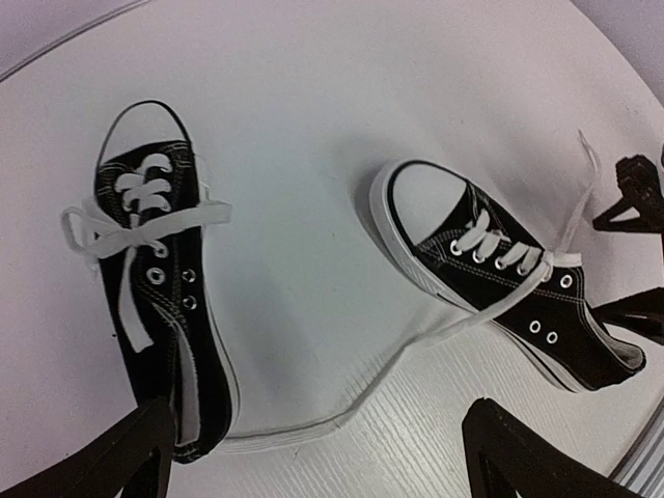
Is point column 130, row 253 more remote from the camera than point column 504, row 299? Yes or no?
no
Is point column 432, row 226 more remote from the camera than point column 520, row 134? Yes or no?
no
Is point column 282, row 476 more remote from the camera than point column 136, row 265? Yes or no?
yes
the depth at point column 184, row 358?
17.1 centimetres
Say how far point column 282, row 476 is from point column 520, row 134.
36.6 centimetres
